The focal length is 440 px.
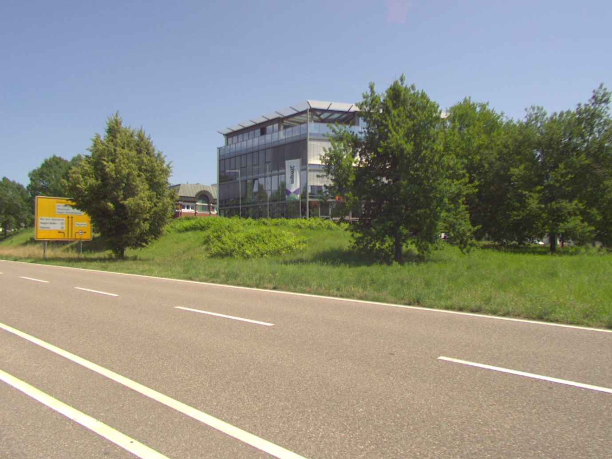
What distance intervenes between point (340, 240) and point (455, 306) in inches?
941

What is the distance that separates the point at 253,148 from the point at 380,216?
3399 cm

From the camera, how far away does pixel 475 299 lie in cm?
993

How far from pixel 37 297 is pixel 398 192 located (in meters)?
16.8

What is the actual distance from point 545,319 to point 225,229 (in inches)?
1192

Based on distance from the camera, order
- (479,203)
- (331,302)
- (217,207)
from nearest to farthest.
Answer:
(331,302), (479,203), (217,207)

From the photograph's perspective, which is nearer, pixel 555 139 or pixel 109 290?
pixel 109 290

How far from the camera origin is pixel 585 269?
17.2 metres

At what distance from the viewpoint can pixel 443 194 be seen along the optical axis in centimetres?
2431

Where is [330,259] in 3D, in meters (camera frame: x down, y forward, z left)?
(1.74, 25.94, -1.41)

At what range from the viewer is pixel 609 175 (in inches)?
1221

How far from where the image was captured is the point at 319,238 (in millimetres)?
33070

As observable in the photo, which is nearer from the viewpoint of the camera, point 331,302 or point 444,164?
point 331,302

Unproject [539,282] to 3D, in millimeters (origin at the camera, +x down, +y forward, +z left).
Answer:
(1507, 13227, -6772)

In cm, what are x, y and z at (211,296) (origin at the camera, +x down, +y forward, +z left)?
(169, 1132, 244)

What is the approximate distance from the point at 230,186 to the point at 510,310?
52.3 m

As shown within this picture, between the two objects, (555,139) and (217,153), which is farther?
(217,153)

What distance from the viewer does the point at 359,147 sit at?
25.2 meters

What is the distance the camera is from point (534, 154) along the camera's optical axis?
117 feet

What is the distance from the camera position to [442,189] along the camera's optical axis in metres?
23.8

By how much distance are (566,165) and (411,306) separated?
26.2 metres

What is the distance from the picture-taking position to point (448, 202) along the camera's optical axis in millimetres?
21830

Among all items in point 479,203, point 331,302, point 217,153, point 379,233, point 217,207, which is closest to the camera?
point 331,302
